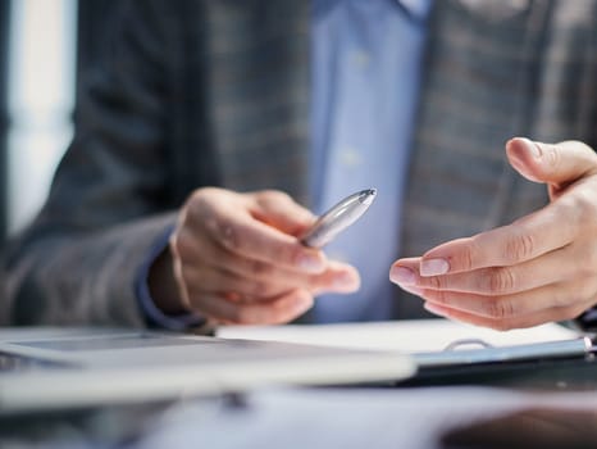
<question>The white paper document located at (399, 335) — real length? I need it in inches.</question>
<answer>Approx. 10.8 in</answer>
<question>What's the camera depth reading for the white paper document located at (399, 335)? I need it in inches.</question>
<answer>Approx. 33.6 in</answer>
